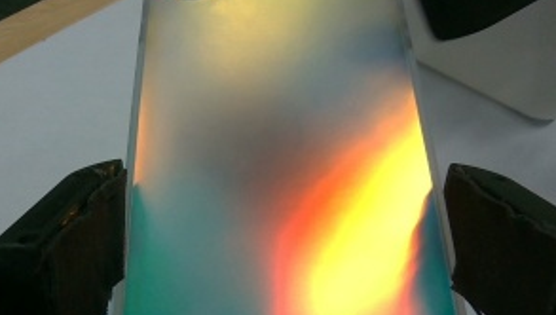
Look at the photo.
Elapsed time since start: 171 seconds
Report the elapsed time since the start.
The elapsed time is 171 seconds.
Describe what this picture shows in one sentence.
A flat, frosted-looking panel with blurry yellow, orange, grey and teal colours sits between two black gripper fingers above a pale surface.
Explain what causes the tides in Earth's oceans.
Tides are caused mainly by the gravitational pull of the Moon, with a smaller contribution from the Sun.
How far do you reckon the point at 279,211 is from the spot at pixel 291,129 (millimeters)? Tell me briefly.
20 mm
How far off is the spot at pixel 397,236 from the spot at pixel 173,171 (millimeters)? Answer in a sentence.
The distance is about 52 mm.
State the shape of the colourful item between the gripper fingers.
Flat and rectangular
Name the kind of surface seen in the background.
A plain, pale grey surface
